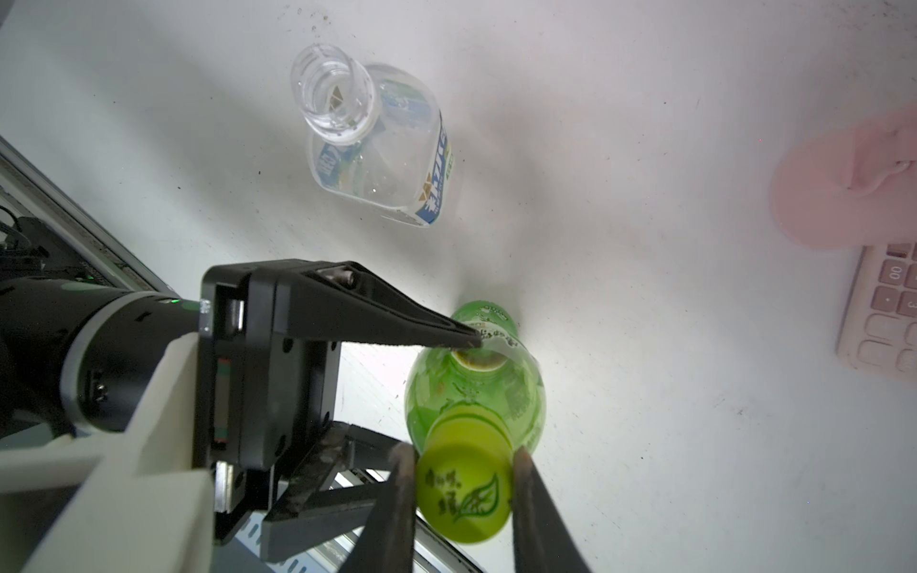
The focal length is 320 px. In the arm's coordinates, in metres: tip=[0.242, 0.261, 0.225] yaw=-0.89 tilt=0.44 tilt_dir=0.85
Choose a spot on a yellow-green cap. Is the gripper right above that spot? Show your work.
Yellow-green cap: at (466, 460)
Spot straight below the gripper: (464, 467)
Gap right in the picture ~ 0.002 m
Gap up in the picture ~ 0.005 m
Picture right, in the arm's axes = (cos(yaw), sin(yaw)) = (cos(-0.89), sin(-0.89)) = (0.629, -0.777)
Picture up, in the arm's axes = (-sin(yaw), cos(yaw)) = (0.777, 0.629)
Move = gap right * picture right + gap up * picture up = 0.002 * (0.629, -0.777) + 0.005 * (0.777, 0.629) = (0.005, 0.002) m
Goal = tip + move = (0.242, 0.261) + (0.005, 0.002) = (0.247, 0.263) m
Distance to move = sqrt(0.005**2 + 0.002**2) = 0.005 m
Lined up (within 0.02 m)? 0.005 < 0.02, so yes
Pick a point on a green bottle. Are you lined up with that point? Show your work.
Green bottle: at (475, 392)
Spot straight below the gripper: (464, 467)
Gap right in the picture ~ 0.002 m
Gap up in the picture ~ 0.009 m
Picture right, in the arm's axes = (cos(yaw), sin(yaw)) = (cos(-0.89), sin(-0.89)) = (0.629, -0.777)
Picture up, in the arm's axes = (-sin(yaw), cos(yaw)) = (0.777, 0.629)
Move = gap right * picture right + gap up * picture up = 0.002 * (0.629, -0.777) + 0.009 * (0.777, 0.629) = (0.008, 0.004) m
Goal = tip + move = (0.242, 0.261) + (0.008, 0.004) = (0.250, 0.265) m
Distance to move = sqrt(0.008**2 + 0.004**2) = 0.009 m
Lined up (within 0.02 m)? 0.009 < 0.02, so yes
